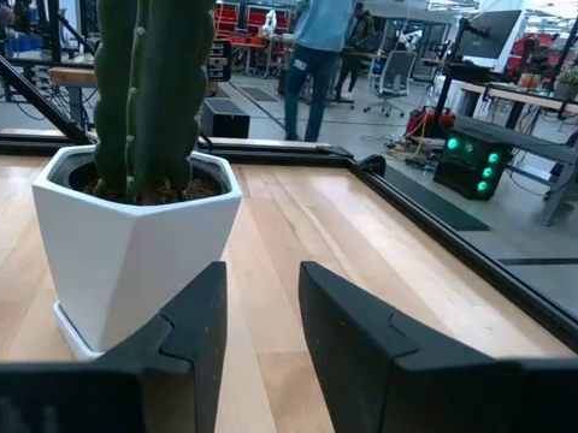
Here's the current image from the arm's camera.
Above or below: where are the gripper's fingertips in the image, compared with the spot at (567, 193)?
The gripper's fingertips appear below the spot at (567, 193) in the image.

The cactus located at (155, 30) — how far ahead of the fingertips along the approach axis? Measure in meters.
About 0.131 meters, forward only.

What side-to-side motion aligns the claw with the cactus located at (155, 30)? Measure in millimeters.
Estimate: 51 millimeters to the left.

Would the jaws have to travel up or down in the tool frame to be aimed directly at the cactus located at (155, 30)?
The gripper should go up.

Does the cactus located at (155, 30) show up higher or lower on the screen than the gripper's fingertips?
In the picture, the cactus located at (155, 30) appears higher than the gripper's fingertips.

